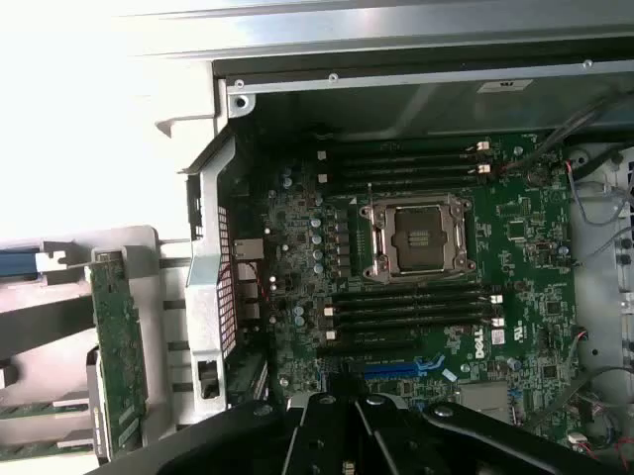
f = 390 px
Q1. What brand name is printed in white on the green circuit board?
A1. The name "DELL" is printed on the circuit board.

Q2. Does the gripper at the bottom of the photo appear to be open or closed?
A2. The gripper appears to be closed, as its central fingers are close together.

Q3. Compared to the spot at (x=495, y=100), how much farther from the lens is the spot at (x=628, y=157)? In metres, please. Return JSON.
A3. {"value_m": 0.082}

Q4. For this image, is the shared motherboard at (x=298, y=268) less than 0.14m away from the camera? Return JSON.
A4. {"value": false}

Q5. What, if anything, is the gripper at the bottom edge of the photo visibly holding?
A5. Nothing clearly visible

